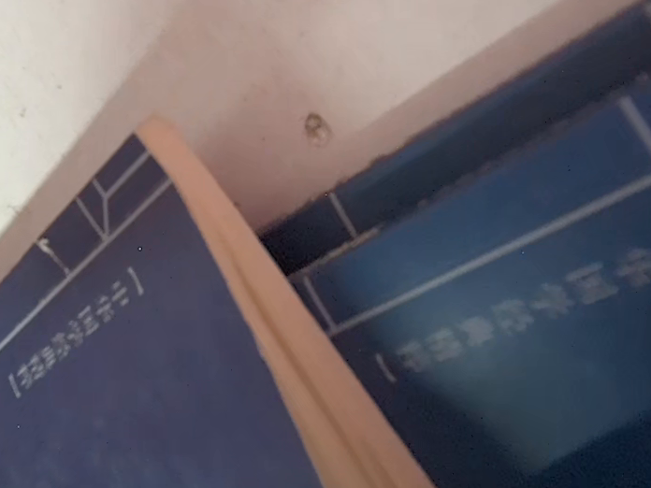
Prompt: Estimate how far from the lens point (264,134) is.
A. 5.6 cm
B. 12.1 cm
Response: B

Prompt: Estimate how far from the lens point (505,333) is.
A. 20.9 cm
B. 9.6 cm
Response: B

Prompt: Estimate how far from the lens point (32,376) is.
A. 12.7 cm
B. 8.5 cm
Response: A

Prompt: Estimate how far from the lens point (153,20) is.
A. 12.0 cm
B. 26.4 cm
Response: A

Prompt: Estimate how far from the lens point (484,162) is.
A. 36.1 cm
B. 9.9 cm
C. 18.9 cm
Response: B

